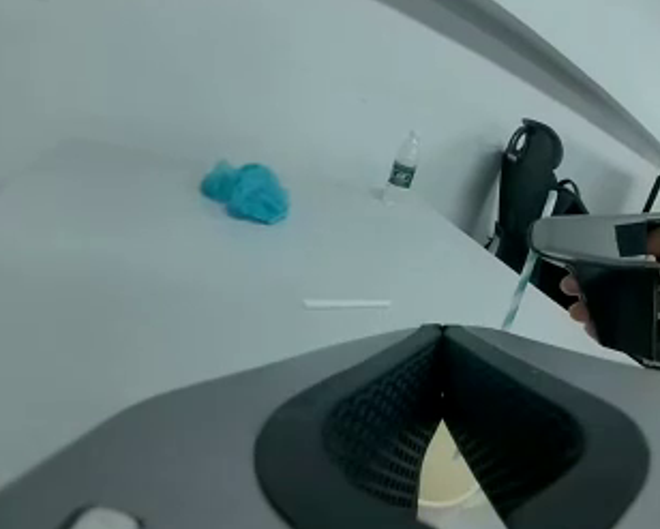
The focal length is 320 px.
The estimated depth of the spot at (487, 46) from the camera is 949 millimetres.
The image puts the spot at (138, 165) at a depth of 726 millimetres.
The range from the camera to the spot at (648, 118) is 1329 millimetres.
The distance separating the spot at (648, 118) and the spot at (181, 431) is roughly 2659 millimetres.
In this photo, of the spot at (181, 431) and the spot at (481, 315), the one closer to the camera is the spot at (181, 431).
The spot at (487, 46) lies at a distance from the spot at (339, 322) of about 1181 millimetres.
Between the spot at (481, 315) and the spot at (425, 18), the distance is 975 millimetres.
